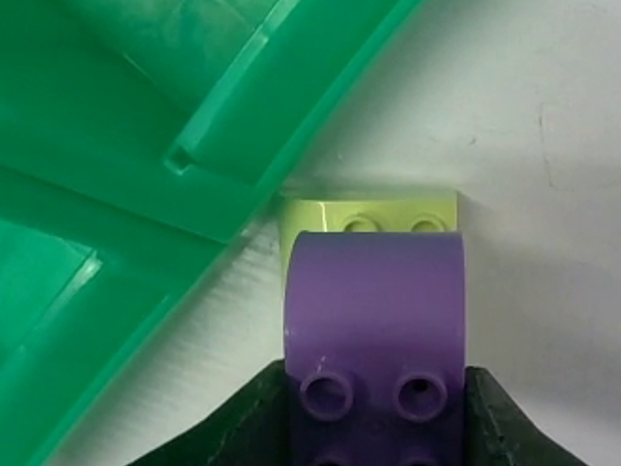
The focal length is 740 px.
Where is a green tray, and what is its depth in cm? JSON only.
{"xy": [70, 51], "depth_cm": 16.7}
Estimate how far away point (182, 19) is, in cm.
19.0
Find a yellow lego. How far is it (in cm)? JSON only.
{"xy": [338, 212], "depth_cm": 19.7}
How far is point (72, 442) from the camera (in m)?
0.228
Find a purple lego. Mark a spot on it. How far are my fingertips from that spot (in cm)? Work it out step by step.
Where the fingertips would meet: at (379, 380), depth ≈ 14.9 cm
Purple lego: at (376, 300), depth ≈ 13.4 cm
Forward = object depth - fingertip depth = 13.4 - 14.9 = -1.5 cm
Right of the fingertips ≈ 0.0 cm
Down from the fingertips ≈ -1.6 cm
Straight-line distance = √(forward² + right² + down²) = √((-1.5)² + 0.0² + (-1.6)²) = 2.2 cm
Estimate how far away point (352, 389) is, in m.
0.132
